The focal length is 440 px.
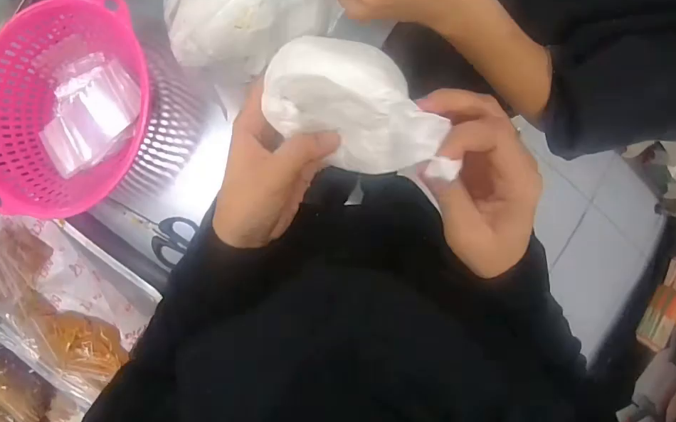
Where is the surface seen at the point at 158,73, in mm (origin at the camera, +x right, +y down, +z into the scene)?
(-218, -168, 485)

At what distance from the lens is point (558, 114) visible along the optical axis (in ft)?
1.06

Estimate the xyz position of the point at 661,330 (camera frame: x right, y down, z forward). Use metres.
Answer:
(1.323, 0.493, 1.368)

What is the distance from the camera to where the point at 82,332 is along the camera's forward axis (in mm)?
476

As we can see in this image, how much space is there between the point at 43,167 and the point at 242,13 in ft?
0.99

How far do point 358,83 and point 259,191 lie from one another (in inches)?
3.52

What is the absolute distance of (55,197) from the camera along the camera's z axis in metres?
0.40

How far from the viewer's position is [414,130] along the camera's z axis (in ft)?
0.80

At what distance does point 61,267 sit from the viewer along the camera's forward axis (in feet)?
1.58

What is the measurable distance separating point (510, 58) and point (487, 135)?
0.380ft

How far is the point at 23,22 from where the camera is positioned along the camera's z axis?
34.1cm

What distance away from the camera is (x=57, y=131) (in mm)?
440

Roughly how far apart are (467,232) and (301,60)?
13.6 cm

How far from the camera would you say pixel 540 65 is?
30.4 centimetres

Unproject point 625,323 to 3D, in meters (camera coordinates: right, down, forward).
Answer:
(1.173, 0.459, 1.452)

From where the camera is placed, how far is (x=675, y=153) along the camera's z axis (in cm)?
126.3
